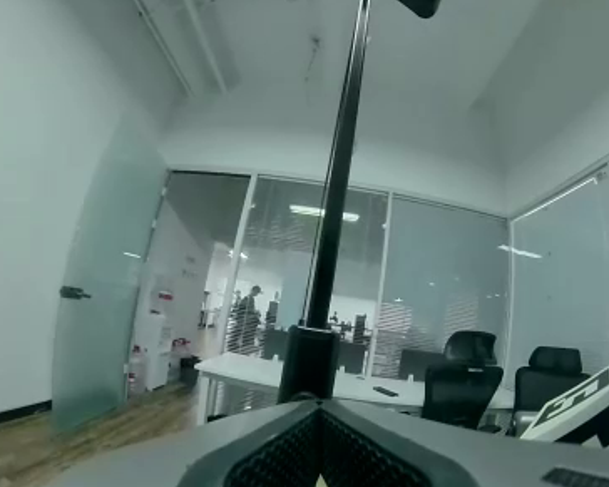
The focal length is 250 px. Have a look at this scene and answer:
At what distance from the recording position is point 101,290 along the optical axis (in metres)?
1.77

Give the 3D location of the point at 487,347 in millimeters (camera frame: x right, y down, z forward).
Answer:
(1032, 562, 1135)

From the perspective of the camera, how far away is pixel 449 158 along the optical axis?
2.17 meters

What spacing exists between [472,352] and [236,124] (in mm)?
2749

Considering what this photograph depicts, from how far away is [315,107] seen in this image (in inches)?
95.49

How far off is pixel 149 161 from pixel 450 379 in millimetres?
2908

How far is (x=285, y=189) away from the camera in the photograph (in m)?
2.27

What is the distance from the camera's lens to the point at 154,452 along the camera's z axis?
0.183 ft

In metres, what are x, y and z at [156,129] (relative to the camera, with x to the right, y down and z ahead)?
(-1.429, -1.129, 2.229)

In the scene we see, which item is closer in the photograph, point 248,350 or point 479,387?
point 479,387

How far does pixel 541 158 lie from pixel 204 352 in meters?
3.80

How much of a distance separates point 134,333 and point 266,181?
1.92m

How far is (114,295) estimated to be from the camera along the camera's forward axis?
1915mm

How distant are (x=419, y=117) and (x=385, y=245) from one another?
139.8 cm

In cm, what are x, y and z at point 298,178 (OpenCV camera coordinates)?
(-5.5, -58.5, 225.4)

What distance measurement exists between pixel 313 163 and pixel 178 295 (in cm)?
194.4

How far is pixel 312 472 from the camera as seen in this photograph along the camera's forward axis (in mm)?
80

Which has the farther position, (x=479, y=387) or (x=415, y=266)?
(x=415, y=266)

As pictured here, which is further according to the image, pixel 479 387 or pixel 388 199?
pixel 388 199

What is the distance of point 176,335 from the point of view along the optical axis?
8.277 ft

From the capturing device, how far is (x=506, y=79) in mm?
1941
